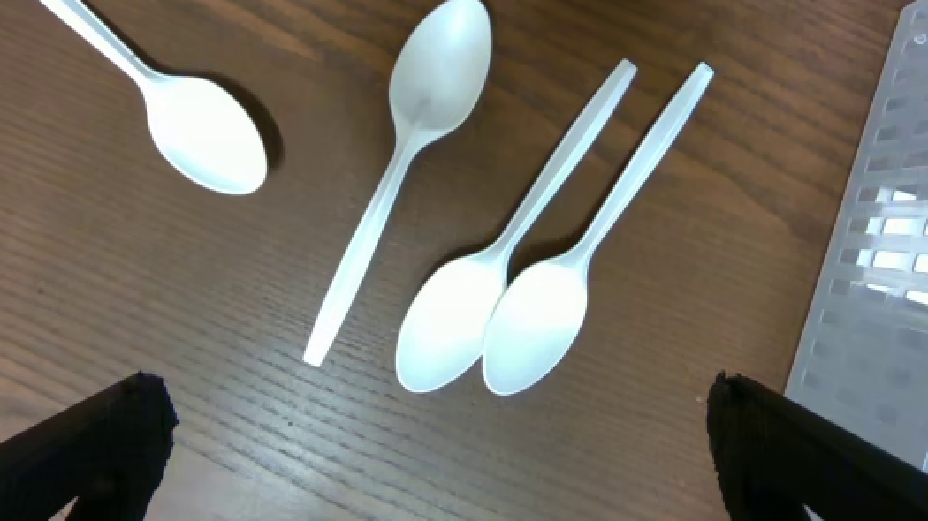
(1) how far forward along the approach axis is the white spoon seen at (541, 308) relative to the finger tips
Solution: About 125 mm, forward only.
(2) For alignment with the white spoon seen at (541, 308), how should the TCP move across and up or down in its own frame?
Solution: Move 46 mm to the right and 72 mm down.
